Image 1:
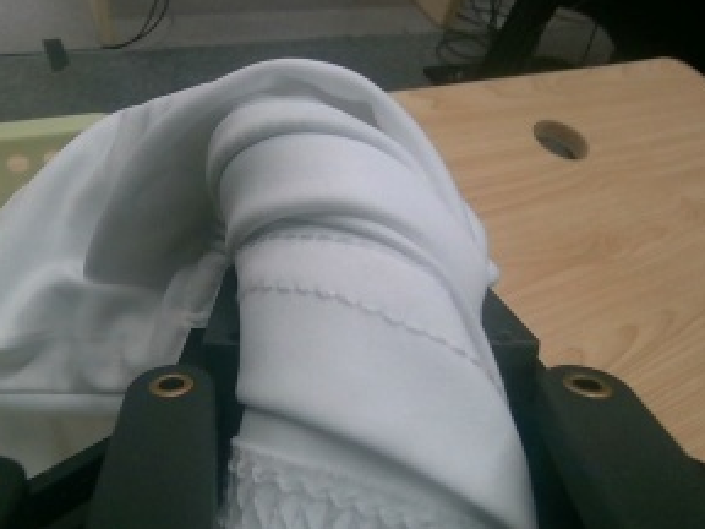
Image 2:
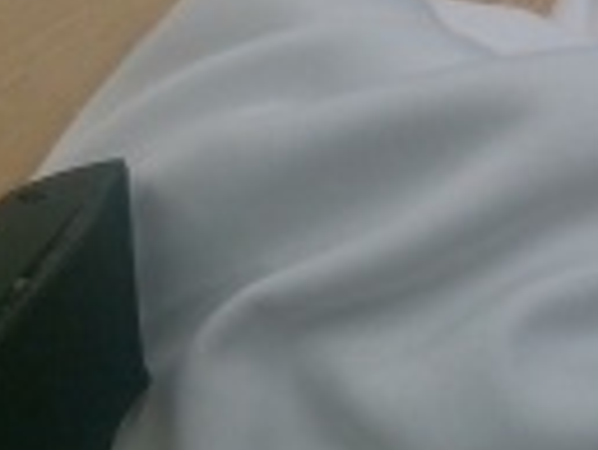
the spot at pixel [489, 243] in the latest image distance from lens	8.8 cm.
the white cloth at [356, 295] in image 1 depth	7.3 cm.
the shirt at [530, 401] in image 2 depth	8.3 cm.
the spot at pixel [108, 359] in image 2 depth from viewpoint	8.9 cm.
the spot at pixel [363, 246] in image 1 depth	7.9 cm.
